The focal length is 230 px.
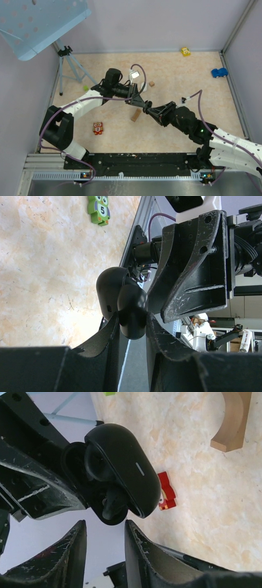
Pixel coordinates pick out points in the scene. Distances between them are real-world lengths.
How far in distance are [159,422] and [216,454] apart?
0.141m

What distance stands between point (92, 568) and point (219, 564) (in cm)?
49.7

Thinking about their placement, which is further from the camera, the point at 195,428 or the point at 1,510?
the point at 195,428

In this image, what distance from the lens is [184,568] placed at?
0.252ft

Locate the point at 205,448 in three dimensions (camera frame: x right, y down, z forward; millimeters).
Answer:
(103, -58, 333)

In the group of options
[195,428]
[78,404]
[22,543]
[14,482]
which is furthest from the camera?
[78,404]

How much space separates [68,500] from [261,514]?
0.750ft

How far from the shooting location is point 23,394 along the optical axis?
19.5cm

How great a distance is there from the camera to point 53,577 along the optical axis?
61 mm

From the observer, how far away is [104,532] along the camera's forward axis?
0.795 meters

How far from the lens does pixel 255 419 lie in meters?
0.253

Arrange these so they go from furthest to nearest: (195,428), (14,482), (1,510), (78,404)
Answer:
1. (78,404)
2. (195,428)
3. (1,510)
4. (14,482)

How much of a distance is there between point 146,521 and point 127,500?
47.7 cm

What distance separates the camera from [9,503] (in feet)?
0.673

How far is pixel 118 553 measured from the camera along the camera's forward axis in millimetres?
812

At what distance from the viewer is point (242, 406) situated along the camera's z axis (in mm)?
252

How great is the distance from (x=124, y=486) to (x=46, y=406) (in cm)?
70.9

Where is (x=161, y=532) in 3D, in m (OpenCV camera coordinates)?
(0.069, 0.099, 0.555)

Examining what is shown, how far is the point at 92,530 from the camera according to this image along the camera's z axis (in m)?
0.779

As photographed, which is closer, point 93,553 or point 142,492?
point 142,492

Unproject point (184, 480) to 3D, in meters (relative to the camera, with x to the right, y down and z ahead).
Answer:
(0.089, -0.015, 0.407)

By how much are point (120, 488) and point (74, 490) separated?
32 mm

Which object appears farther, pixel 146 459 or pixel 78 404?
pixel 78 404
